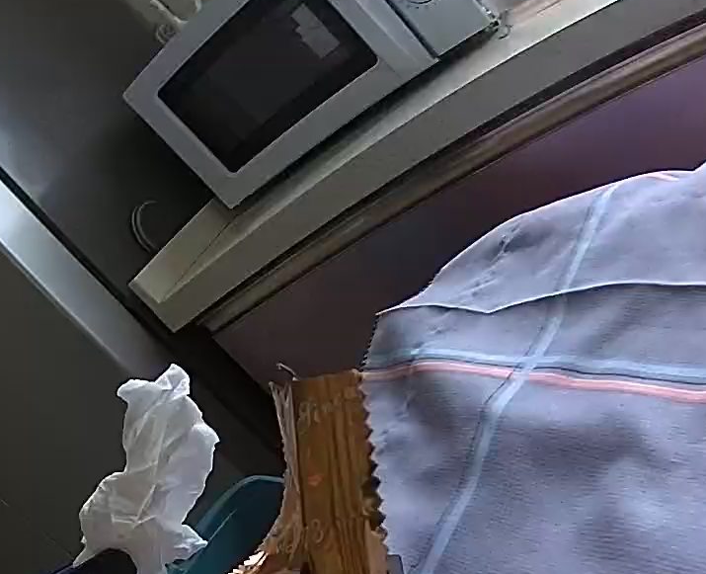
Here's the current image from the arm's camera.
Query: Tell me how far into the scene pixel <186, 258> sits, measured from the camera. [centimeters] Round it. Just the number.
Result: 80
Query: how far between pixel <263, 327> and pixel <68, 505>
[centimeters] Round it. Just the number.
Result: 49
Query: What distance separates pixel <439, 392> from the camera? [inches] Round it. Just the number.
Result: 11
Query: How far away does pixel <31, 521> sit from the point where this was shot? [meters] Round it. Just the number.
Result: 0.94
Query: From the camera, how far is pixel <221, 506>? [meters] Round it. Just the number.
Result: 0.50
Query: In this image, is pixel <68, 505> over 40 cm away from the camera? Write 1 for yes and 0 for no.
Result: 1
